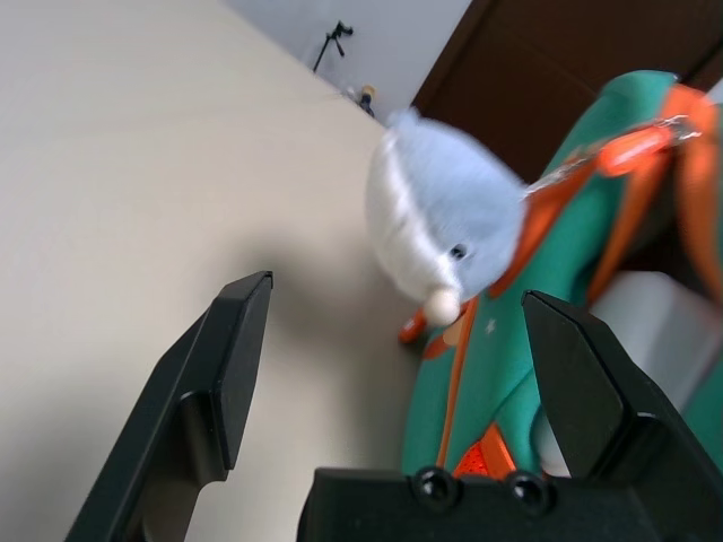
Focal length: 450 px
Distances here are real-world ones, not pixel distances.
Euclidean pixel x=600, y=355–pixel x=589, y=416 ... 1.2 centimetres
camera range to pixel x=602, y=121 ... 21.9 centimetres
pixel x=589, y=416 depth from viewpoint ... 8.9 centimetres
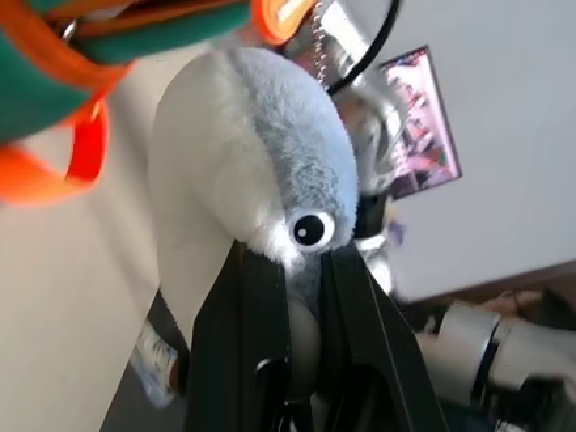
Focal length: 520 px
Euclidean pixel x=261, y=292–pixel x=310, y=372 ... 1.9 centimetres
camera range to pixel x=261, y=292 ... 9.8 centimetres
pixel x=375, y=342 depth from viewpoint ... 9.3 centimetres
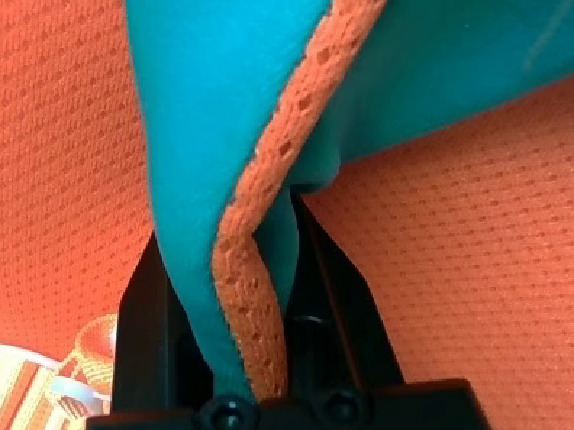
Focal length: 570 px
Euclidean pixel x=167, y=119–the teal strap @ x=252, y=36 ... 1.6 centimetres
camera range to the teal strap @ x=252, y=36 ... 6.4 centimetres
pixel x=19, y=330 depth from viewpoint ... 12.8 centimetres
